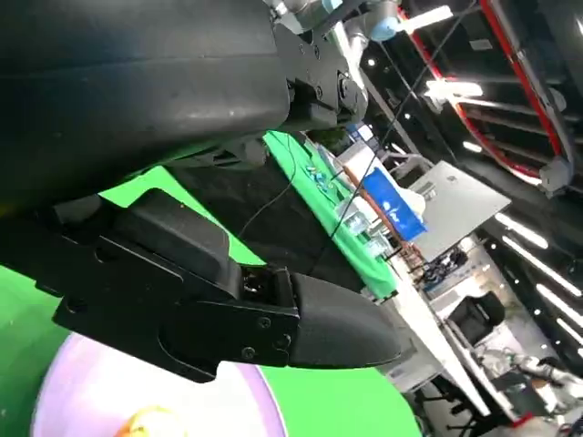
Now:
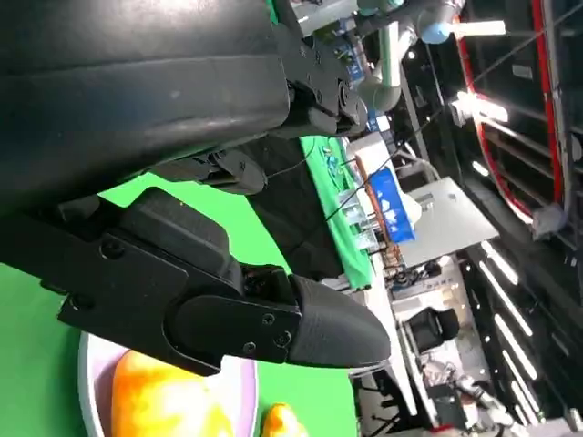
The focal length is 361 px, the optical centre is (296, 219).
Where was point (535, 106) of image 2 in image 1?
[505, 73]
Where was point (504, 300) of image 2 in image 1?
[540, 268]
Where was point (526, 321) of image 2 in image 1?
[570, 282]
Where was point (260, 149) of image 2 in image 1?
[244, 185]
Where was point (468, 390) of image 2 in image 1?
[536, 371]
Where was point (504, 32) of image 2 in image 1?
[451, 14]
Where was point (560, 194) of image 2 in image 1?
[559, 147]
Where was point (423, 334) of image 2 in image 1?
[469, 326]
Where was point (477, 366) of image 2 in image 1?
[537, 343]
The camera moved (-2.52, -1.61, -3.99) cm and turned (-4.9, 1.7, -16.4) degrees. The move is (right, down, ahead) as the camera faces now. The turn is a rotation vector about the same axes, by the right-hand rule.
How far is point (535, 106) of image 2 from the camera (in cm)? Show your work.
In image 1: (505, 73)
Lens distortion: small
Without the rotation = (505, 73) rotated by (4.9, -1.7, 16.4) degrees = (535, 105)
Shift in y = 105 - 106 = -1 px, too small to triangulate
Depth ~ 485.6 cm
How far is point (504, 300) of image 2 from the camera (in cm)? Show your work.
In image 1: (540, 268)
Lens distortion: small
Without the rotation = (540, 268) rotated by (4.9, -1.7, 16.4) degrees = (503, 300)
Shift in x = 503 - 504 = -1 px, too small to triangulate
Depth ~ 548.2 cm
